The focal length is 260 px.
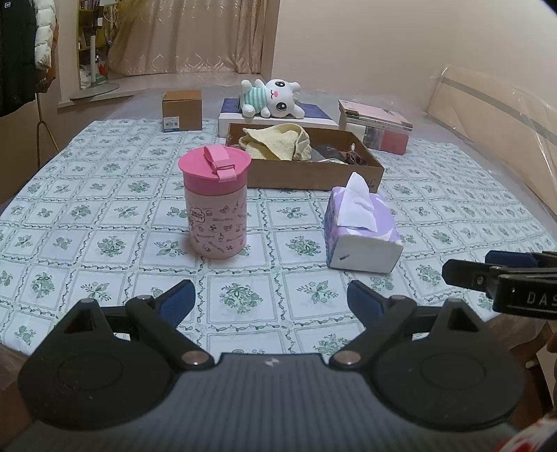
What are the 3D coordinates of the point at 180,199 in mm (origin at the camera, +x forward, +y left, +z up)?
(460, 168, 39)

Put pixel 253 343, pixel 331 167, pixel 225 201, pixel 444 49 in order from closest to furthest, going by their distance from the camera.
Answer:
pixel 253 343
pixel 225 201
pixel 331 167
pixel 444 49

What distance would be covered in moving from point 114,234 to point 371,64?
173.4cm

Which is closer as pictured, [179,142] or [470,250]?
[470,250]

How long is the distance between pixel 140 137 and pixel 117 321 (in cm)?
72.9

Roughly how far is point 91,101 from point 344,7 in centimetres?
171.0

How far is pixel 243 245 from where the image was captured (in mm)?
382

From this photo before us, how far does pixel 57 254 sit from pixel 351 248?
0.452 meters

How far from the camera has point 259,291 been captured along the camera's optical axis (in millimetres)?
326

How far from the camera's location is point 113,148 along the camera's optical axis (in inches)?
23.70

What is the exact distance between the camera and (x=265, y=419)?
0.040 metres

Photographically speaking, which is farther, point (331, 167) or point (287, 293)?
point (331, 167)

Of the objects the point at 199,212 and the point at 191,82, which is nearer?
the point at 199,212

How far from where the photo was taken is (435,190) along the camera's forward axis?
0.599 metres

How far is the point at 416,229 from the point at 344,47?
4.619 ft

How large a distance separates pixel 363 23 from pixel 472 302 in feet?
5.484

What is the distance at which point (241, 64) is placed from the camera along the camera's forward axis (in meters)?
1.907

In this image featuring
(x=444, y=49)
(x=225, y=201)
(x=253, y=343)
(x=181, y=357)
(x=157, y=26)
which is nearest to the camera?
(x=181, y=357)

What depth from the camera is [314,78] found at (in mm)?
1444

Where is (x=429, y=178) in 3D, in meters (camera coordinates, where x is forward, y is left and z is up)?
(0.647, -0.459, 0.122)

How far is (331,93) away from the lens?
149.3 cm

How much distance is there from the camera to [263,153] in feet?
1.674

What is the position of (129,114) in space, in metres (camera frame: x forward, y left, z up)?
(0.842, 0.553, 0.413)
